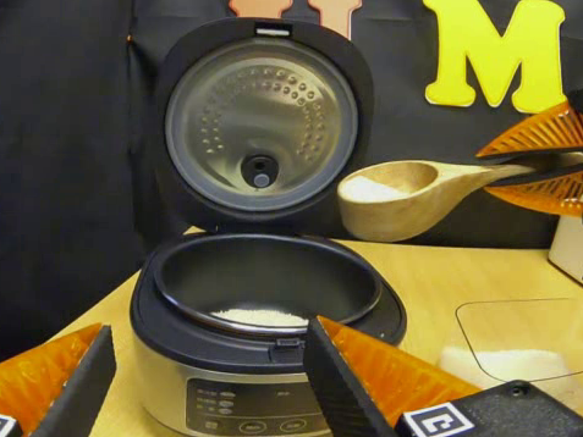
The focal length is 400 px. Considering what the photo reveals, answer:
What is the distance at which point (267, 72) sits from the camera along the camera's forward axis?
1.106 ft

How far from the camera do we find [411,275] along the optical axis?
69.0 centimetres

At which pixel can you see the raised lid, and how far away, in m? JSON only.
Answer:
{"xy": [263, 121], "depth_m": 0.379}

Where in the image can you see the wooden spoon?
[406,197]

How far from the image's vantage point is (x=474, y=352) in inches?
17.09

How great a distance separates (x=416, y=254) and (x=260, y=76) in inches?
23.57

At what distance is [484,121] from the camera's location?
0.74 meters

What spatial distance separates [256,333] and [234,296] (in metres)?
0.18

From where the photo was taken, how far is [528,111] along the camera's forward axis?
69.2cm

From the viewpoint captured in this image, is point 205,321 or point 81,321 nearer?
point 205,321

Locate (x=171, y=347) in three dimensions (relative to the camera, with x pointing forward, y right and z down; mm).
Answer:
(225, -71, 95)

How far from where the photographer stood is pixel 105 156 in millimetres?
915

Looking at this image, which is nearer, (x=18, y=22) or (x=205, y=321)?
(x=205, y=321)

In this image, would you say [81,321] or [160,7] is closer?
[81,321]

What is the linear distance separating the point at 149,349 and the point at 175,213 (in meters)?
0.22

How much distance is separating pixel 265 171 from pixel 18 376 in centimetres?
33.9

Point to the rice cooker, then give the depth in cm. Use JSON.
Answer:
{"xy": [265, 335], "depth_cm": 24.0}

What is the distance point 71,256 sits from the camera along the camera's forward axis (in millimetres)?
917

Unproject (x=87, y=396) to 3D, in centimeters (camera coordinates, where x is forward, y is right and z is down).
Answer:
(10.2, -6.2, 6.9)

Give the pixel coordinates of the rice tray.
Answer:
(522, 335)

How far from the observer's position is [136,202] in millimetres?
988
